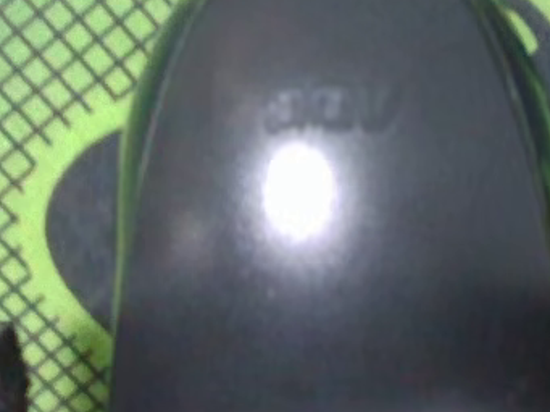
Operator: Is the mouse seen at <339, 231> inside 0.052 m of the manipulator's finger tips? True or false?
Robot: true
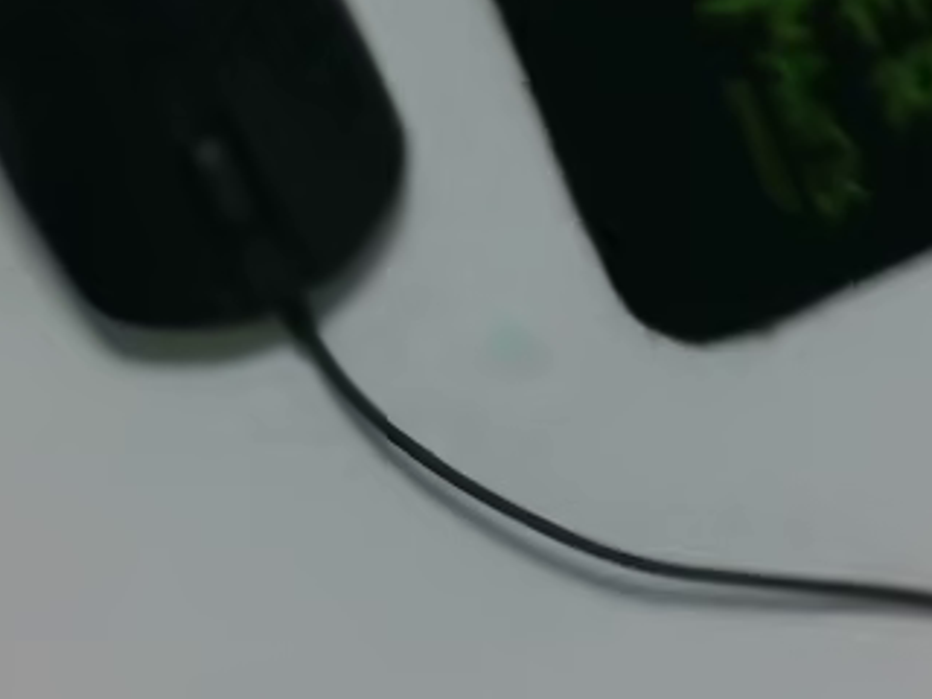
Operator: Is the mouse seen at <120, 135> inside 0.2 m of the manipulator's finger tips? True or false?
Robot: true
